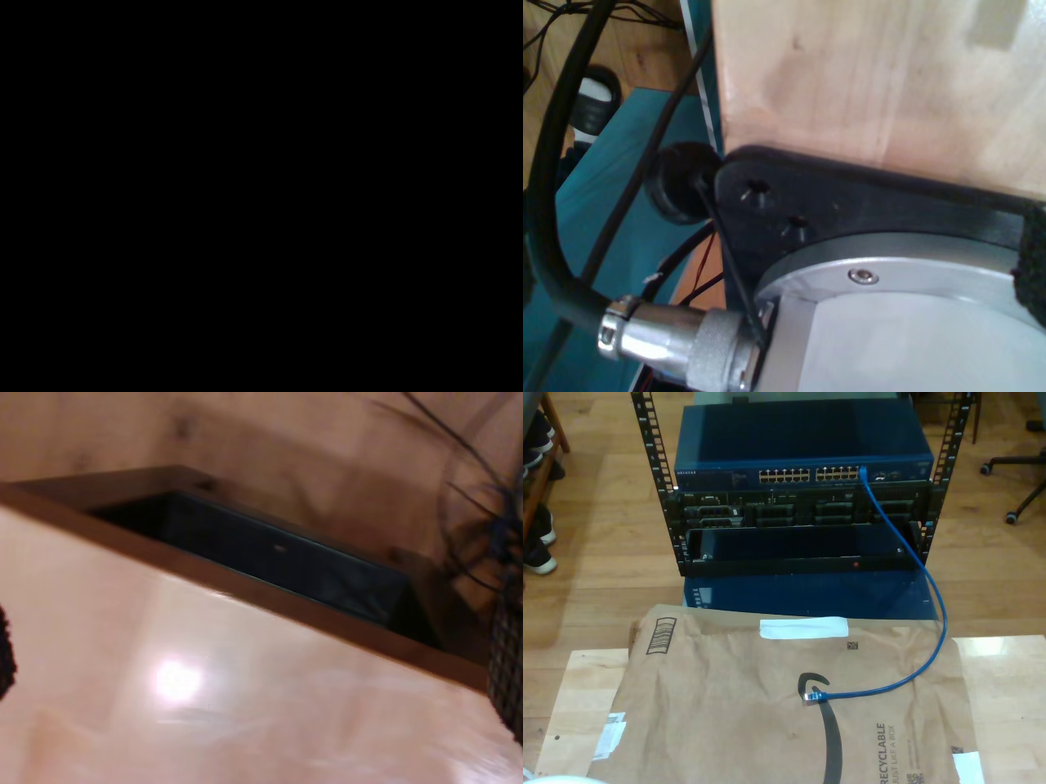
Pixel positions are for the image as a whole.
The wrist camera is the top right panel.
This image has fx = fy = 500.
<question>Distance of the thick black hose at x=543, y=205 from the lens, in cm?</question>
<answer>18.8</answer>
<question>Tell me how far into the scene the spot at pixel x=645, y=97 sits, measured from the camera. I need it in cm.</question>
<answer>126.5</answer>
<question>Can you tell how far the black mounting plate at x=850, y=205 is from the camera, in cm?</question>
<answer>13.1</answer>
